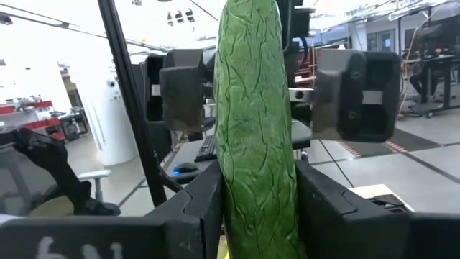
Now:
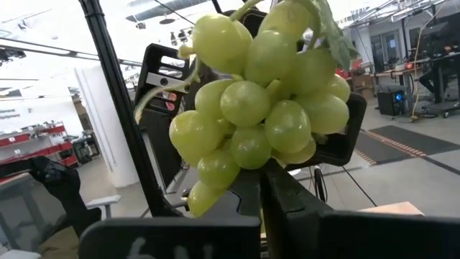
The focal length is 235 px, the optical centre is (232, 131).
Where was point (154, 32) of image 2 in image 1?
[151, 10]
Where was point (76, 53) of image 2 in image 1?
[68, 25]
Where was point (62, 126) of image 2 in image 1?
[50, 101]
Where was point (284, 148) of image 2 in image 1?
moved
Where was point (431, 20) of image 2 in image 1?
[426, 21]
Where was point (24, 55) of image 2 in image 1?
[10, 22]
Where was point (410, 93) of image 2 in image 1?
[398, 92]
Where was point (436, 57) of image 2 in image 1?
[427, 59]
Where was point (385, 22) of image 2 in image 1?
[383, 20]
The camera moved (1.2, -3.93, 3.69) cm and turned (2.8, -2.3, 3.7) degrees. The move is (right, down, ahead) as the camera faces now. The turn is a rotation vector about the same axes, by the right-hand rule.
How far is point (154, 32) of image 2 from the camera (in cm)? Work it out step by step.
Match in image 1: (151, 10)
Lens distortion: small
Corrected for the turn = (151, 10) rotated by (-2.8, 2.3, -3.7) degrees = (156, 31)
Parallax in x = 156 − 154 = 2 px, too small to triangulate
Depth by eye ≈ 441.3 cm
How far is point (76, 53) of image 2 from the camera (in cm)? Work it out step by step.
Match in image 1: (68, 25)
Lens distortion: small
Corrected for the turn = (68, 25) rotated by (-2.8, 2.3, -3.7) degrees = (79, 51)
Parallax in x = 79 − 76 = 3 px, too small to triangulate
Depth by eye ≈ 384.9 cm
